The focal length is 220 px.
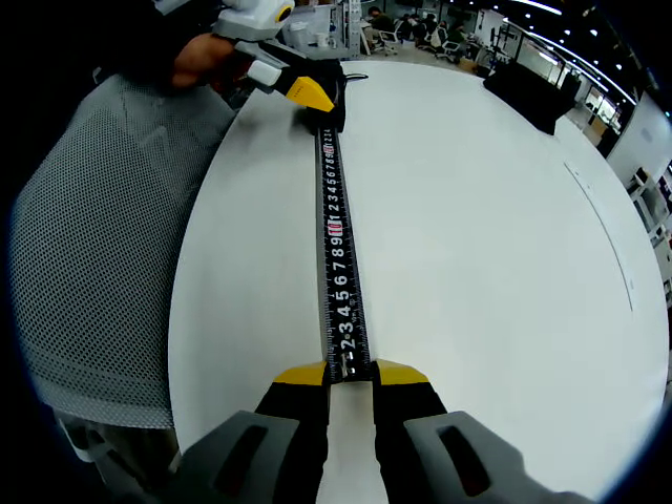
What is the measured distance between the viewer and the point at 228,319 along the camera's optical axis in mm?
139

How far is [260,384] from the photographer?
0.119 meters

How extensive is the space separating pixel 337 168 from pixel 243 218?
0.311ft

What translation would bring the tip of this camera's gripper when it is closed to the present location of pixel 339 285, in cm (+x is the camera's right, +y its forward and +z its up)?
(-0.7, 1.2, 4.5)

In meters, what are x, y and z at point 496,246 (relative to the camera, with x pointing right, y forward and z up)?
(0.130, 0.158, 0.010)

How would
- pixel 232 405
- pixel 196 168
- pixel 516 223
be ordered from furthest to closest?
pixel 196 168 → pixel 516 223 → pixel 232 405

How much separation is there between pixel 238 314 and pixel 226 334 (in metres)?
0.018

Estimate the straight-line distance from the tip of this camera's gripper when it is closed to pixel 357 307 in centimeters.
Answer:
3.3

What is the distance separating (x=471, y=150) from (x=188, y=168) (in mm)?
353

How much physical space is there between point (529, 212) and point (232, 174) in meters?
0.326

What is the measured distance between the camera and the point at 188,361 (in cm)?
12.3

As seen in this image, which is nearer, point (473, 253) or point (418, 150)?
point (473, 253)

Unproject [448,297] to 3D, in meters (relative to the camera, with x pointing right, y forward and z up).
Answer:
(0.073, 0.141, -0.028)

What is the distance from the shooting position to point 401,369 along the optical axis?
91 mm

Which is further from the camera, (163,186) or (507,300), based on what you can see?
(163,186)

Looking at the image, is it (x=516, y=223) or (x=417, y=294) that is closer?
(x=417, y=294)

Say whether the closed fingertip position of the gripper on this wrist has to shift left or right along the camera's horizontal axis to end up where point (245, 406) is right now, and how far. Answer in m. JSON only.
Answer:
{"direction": "left", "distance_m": 0.069}

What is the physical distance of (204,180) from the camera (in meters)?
0.209

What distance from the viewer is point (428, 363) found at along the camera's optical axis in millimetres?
122

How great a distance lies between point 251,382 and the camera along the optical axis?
0.392 ft

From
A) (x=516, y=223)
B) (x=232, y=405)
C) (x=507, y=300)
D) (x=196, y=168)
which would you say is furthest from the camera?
(x=196, y=168)

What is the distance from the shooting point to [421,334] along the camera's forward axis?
0.431 feet

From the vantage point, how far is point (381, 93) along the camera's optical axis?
0.292 m

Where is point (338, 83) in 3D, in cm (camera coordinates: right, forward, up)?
(-0.6, 18.6, 18.7)

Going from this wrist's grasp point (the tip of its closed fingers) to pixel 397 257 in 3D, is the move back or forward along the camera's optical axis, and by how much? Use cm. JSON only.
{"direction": "forward", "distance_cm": 3.1}

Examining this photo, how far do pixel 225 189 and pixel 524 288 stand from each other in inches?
11.61

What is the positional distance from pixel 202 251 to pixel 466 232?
0.740 feet
